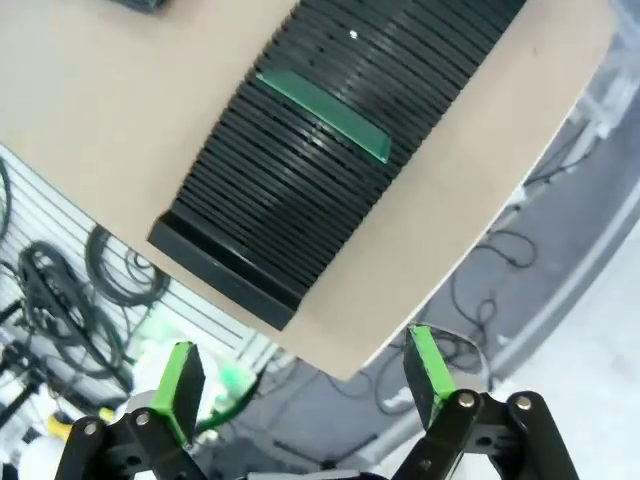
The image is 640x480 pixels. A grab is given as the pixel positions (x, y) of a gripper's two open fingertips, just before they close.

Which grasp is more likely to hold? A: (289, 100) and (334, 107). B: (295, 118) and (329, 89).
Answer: B

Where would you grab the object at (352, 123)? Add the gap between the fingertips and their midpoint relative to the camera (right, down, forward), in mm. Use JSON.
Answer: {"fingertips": [[315, 64], [328, 156]], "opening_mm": 79, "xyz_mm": [1, -114, 284]}

